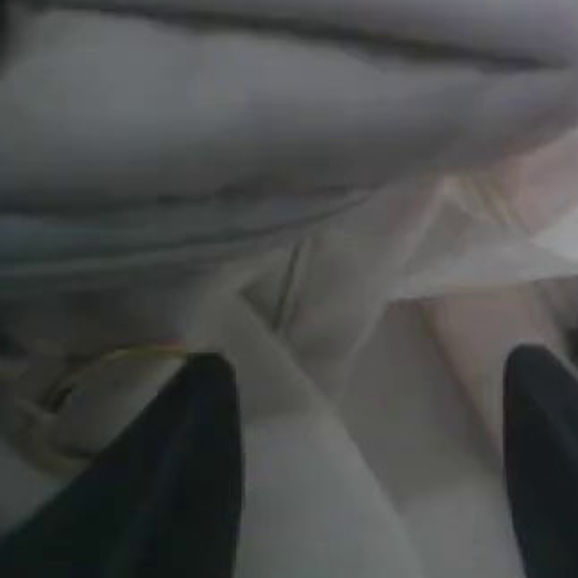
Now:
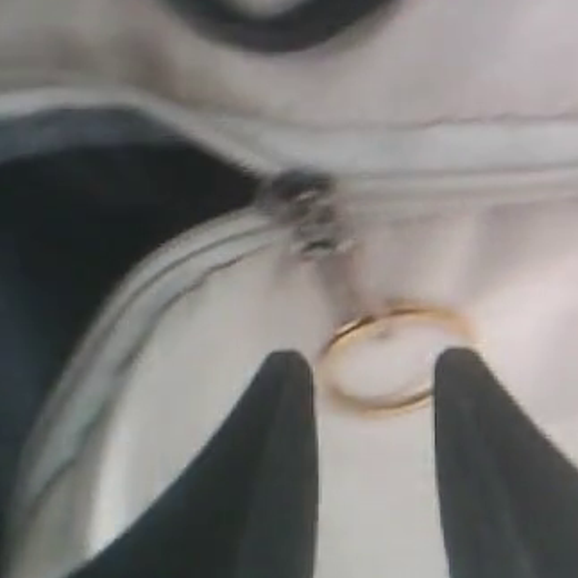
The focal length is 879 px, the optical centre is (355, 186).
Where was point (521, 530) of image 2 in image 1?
on the gripper
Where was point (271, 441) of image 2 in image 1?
on the gripper
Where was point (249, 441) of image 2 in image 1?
on the gripper
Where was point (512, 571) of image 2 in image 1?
on the gripper
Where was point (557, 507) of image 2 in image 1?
on the gripper
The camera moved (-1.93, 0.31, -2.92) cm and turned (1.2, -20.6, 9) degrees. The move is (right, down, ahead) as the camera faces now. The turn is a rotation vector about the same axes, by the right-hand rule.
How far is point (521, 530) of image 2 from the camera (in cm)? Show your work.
Same point in image 1: it moves with the camera, so can't triangulate
Depth ≈ 7.4 cm
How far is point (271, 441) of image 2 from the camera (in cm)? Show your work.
Same point in image 1: it moves with the camera, so can't triangulate
Depth ≈ 9.2 cm
